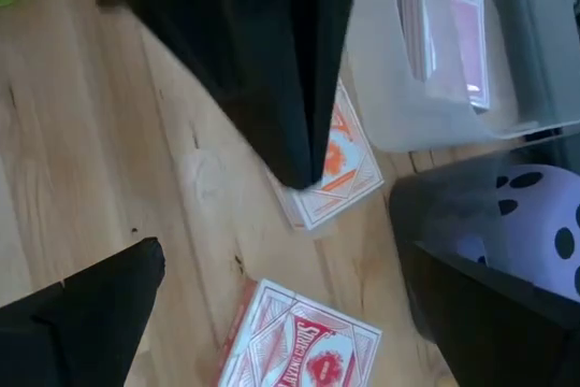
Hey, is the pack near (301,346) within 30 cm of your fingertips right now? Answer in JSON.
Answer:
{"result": true}
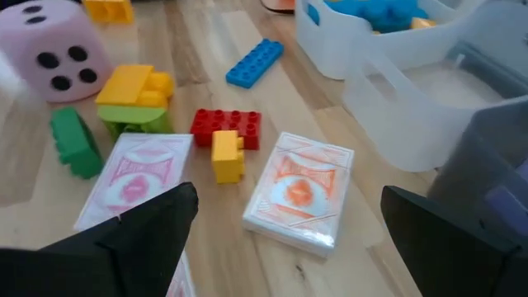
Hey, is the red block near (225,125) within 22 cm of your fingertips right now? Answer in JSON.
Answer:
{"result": true}
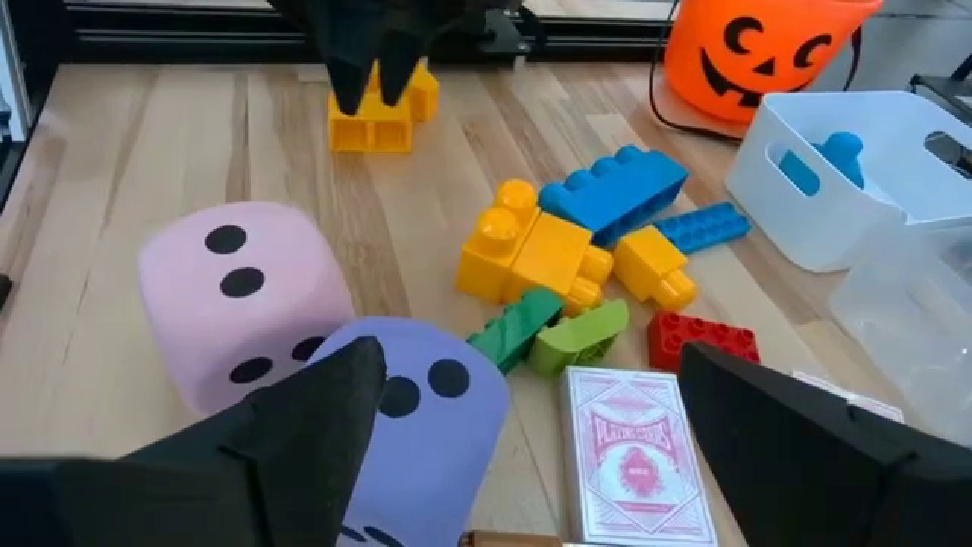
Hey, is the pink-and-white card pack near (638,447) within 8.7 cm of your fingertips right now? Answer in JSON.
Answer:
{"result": false}
